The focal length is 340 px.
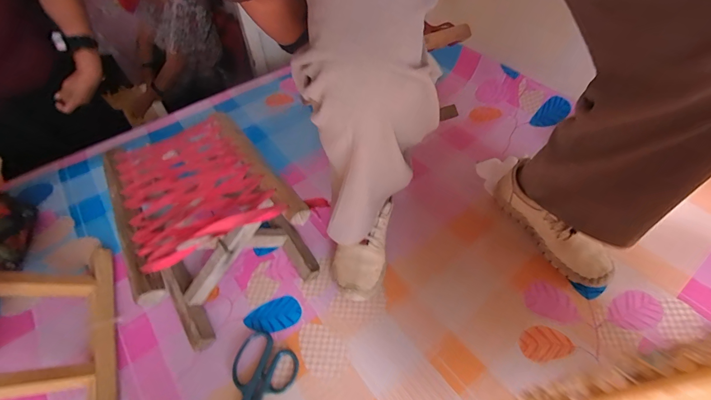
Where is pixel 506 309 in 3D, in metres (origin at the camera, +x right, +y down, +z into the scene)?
(0.248, 0.179, 0.561)

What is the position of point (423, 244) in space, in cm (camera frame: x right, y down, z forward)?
(12.8, 8.3, 63.6)

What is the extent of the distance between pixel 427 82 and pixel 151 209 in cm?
39.3

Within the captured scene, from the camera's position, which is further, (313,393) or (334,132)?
(313,393)

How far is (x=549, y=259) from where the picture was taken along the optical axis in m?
0.57

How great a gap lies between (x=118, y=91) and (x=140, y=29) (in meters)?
0.31

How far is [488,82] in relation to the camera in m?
0.82

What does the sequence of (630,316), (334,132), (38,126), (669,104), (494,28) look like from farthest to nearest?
(38,126)
(494,28)
(630,316)
(669,104)
(334,132)

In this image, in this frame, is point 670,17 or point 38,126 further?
point 38,126

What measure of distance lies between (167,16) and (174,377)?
144.5 centimetres

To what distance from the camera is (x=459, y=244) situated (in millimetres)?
639

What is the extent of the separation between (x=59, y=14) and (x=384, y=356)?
3.229ft

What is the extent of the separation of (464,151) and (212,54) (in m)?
1.29

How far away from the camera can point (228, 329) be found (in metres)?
0.53

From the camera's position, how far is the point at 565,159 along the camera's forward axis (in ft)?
1.53

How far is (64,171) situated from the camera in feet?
2.37

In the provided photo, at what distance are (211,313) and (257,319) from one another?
7.4 cm

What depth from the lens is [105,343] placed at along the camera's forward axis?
1.627 feet

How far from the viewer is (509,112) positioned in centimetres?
79.1

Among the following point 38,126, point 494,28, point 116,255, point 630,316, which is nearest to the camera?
point 630,316

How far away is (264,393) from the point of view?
466 millimetres

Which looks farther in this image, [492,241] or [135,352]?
[492,241]

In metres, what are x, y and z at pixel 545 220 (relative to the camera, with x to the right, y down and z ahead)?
(0.310, 0.033, 0.556)
